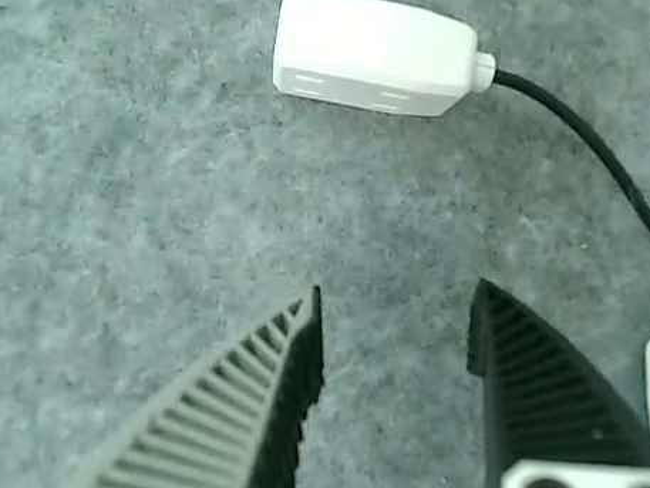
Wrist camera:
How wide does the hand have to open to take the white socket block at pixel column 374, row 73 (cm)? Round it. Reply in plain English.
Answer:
The width of the white socket block at pixel column 374, row 73 is 3 centimeters.
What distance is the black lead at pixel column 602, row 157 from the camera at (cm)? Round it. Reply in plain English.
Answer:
Seen from the camera, the black lead at pixel column 602, row 157 lies at a depth of 19 centimeters.
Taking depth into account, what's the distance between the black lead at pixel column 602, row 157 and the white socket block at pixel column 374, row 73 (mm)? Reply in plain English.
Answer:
The white socket block at pixel column 374, row 73 lies at a distance from the black lead at pixel column 602, row 157 of about 74 millimeters.
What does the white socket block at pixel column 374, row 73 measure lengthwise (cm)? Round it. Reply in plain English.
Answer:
The longest visible dimension of the white socket block at pixel column 374, row 73 is 6 centimeters.
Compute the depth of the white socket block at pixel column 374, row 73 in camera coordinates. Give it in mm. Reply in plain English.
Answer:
From the viewpoint of this photo, the white socket block at pixel column 374, row 73 is 156 millimeters away.
